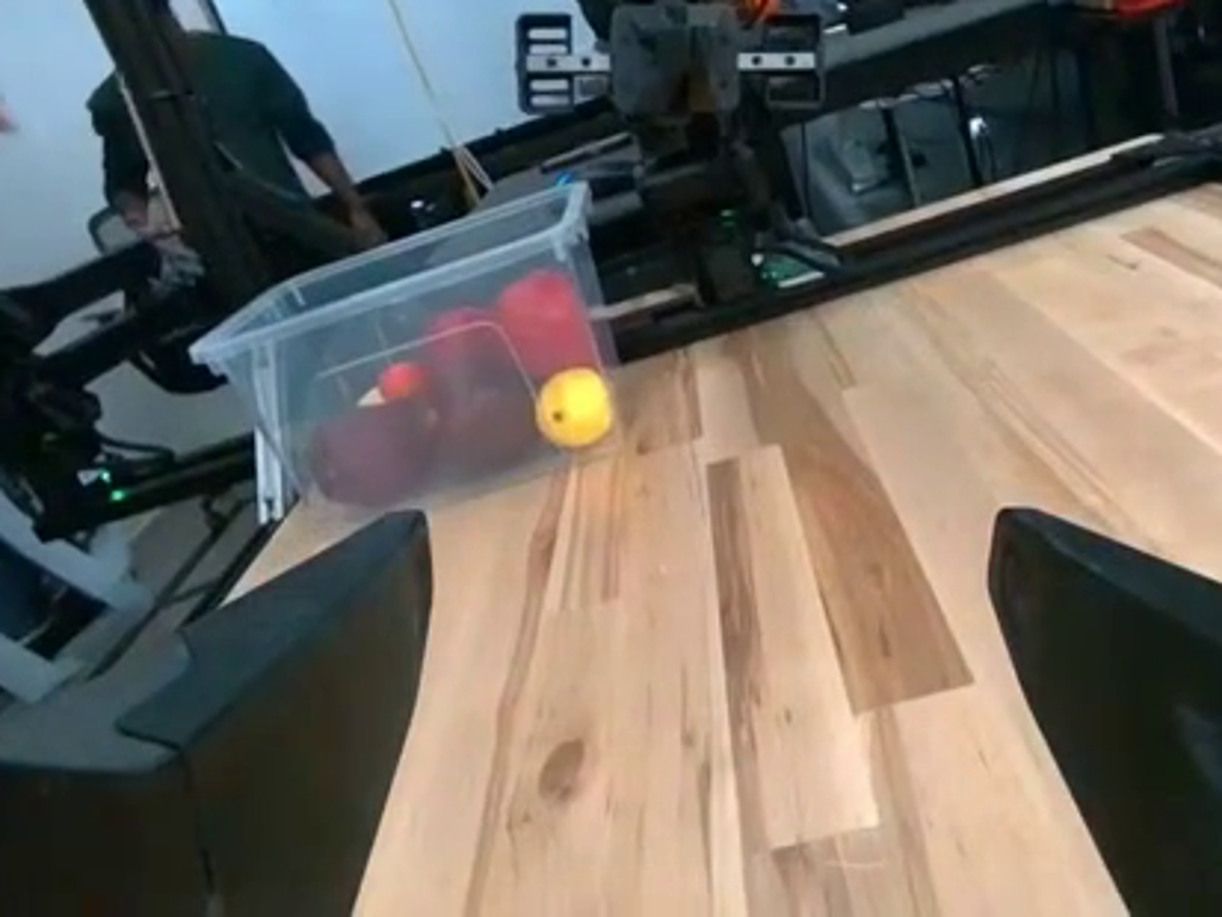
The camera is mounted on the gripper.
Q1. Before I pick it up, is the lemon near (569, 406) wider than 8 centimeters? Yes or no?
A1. no

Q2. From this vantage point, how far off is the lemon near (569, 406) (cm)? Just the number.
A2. 61.9

